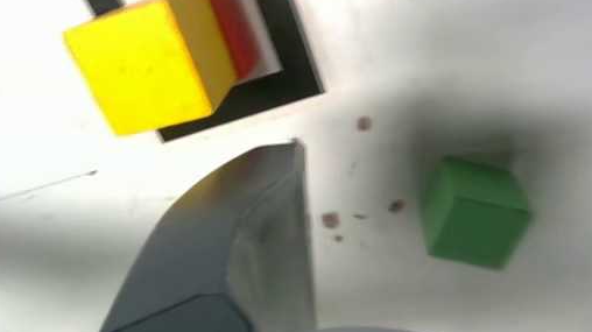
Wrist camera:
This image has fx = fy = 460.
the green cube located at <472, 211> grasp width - 2 inches
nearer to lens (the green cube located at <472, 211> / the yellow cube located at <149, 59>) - the yellow cube
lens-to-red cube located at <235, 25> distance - 8 inches
